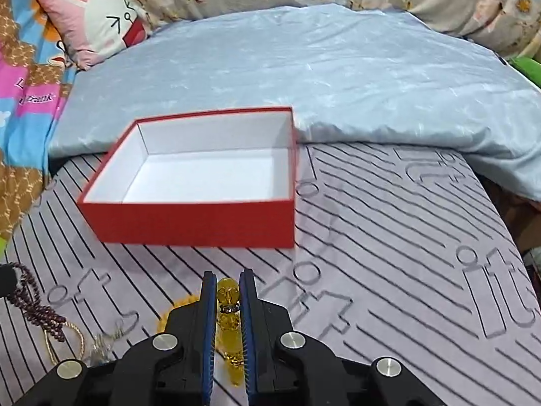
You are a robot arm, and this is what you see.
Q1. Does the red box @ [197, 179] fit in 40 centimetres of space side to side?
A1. yes

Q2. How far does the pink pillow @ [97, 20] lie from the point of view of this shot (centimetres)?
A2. 80.9 centimetres from the camera.

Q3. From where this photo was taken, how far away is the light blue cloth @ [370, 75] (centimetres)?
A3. The camera is 52.4 centimetres from the light blue cloth @ [370, 75].

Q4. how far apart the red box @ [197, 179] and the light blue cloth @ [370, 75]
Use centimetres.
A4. Around 40.1 centimetres, point to point.

